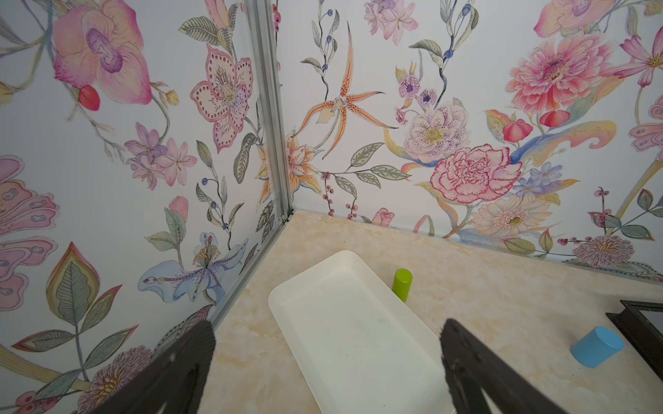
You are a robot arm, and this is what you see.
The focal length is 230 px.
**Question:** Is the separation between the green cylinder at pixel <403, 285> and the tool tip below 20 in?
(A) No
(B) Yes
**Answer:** (B) Yes

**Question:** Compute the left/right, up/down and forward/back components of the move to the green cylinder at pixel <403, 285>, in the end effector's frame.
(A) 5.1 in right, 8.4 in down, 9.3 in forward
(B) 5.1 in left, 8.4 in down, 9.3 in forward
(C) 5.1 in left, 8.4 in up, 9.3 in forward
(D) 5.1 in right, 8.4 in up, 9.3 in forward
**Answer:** (A) 5.1 in right, 8.4 in down, 9.3 in forward

